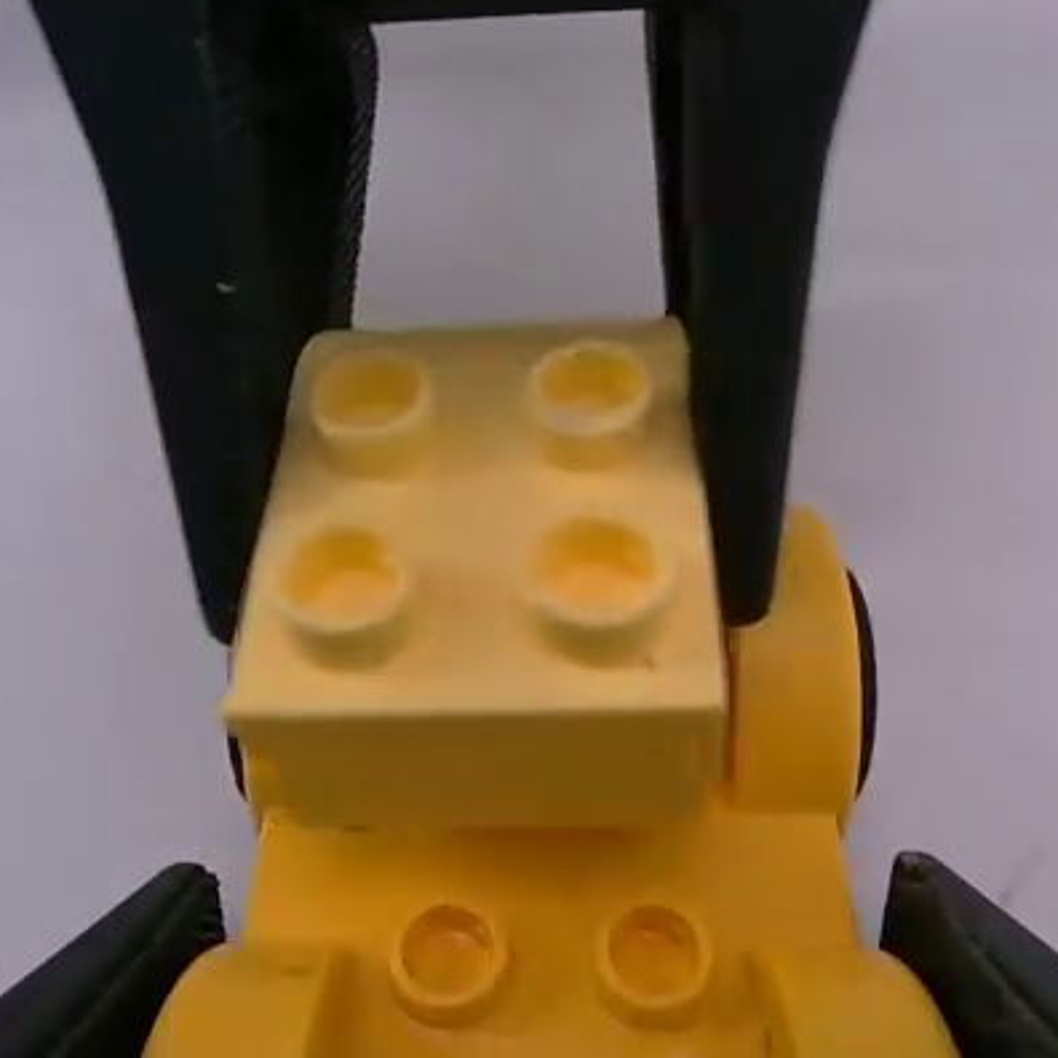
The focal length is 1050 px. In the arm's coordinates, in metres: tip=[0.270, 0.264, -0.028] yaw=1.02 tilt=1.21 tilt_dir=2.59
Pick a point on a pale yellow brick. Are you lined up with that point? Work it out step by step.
Pale yellow brick: at (487, 607)
Going straight down, the gripper lands at: (547, 920)
Gap right in the picture ≈ -0.004 m
Gap up in the picture ≈ 0.007 m
Picture right, in the arm's axes = (cos(yaw), sin(yaw)) = (cos(1.02), sin(1.02)) = (0.523, 0.852)
Picture up, in the arm's axes = (-sin(yaw), cos(yaw)) = (-0.852, 0.523)
Move = gap right · picture right + gap up · picture up = -0.004 · (0.523, 0.852) + 0.007 · (-0.852, 0.523) = (-0.008, 0.000) m
Target = tip + move = (0.270, 0.264) + (-0.008, 0.000) = (0.262, 0.264) m
Distance to move = √((-0.008)² + 0.000²) = 0.008 m
Lined up (within 0.02 m)? 0.008 < 0.02, so yes
